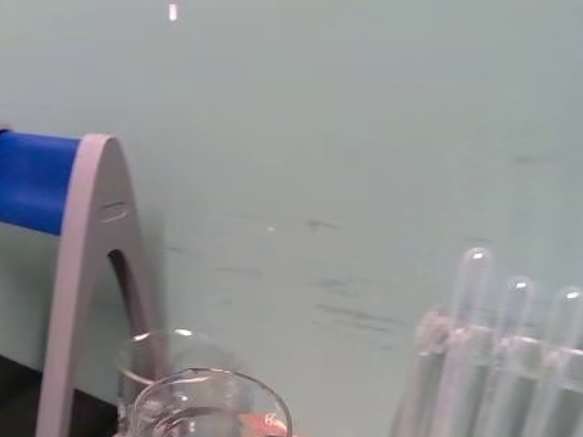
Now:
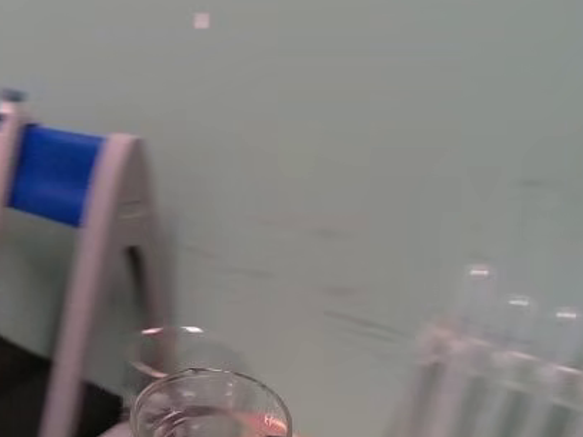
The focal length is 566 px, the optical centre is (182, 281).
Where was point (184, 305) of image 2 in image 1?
[173, 308]
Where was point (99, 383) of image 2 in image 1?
[93, 393]
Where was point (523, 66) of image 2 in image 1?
[511, 38]
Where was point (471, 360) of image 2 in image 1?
[476, 348]
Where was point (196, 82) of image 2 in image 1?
[172, 76]
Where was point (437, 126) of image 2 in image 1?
[425, 107]
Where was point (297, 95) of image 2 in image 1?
[277, 83]
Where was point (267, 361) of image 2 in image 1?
[263, 361]
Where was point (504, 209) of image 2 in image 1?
[500, 189]
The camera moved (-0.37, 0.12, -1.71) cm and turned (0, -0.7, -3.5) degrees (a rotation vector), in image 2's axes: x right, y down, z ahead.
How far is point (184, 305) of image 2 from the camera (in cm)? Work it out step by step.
In image 1: (173, 308)
Lens distortion: small
Without the rotation = (173, 308) rotated by (0, 0.7, 3.5) degrees = (178, 308)
Parallax in x = 178 - 184 = -6 px, too small to triangulate
Estimated depth ~ 51.2 cm
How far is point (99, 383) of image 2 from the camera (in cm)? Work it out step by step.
In image 1: (93, 393)
Lens distortion: small
Without the rotation = (93, 393) rotated by (0, 0.7, 3.5) degrees = (93, 387)
Parallax in x = 93 - 99 = -6 px, too small to triangulate
Estimated depth ~ 60.1 cm
